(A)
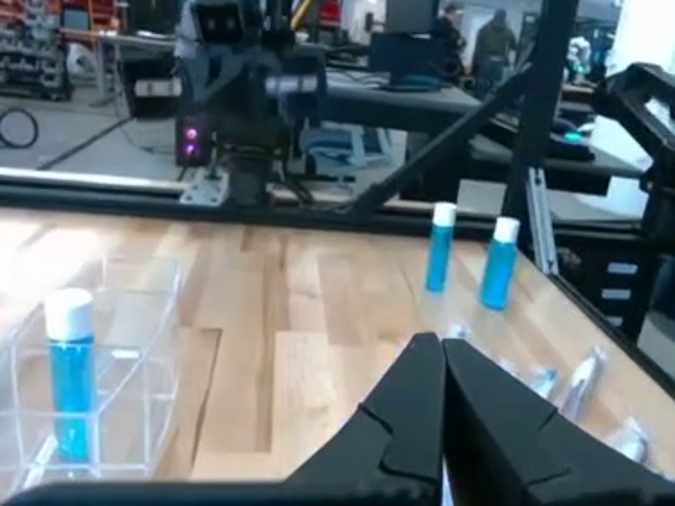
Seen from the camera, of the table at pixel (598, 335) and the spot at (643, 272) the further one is the spot at (643, 272).
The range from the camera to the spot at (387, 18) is 131.4 cm.
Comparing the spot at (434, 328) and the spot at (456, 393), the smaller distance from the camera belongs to the spot at (456, 393).
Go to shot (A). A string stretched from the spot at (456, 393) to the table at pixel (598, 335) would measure 51.5 cm.
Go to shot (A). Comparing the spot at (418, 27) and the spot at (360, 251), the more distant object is the spot at (418, 27).
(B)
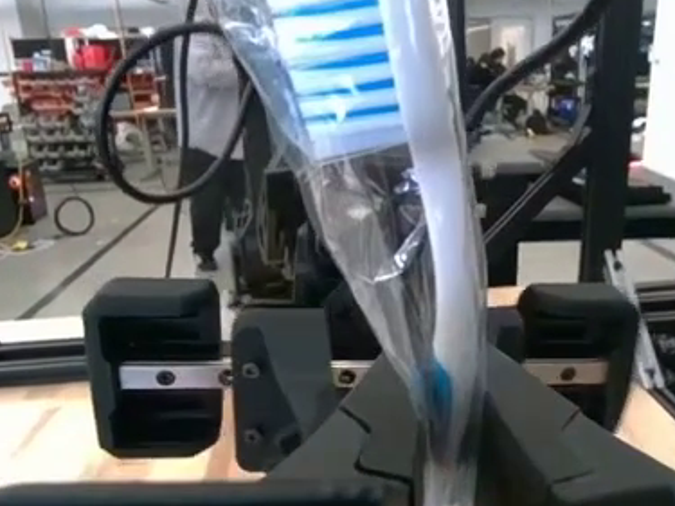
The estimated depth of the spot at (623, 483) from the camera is 5.5 cm.
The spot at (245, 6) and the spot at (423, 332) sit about 5.5 cm from each other.
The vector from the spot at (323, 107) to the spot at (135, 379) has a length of 16.5 cm.
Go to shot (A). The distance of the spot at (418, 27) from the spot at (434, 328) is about 92.2 cm.
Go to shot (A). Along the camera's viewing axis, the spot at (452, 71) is 130.1 cm out.
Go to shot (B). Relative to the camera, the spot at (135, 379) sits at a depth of 21.9 cm.
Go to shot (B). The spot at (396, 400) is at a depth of 7.7 cm.
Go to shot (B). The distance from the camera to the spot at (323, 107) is 8.6 cm.
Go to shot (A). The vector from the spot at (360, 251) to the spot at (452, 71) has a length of 76.2 cm.
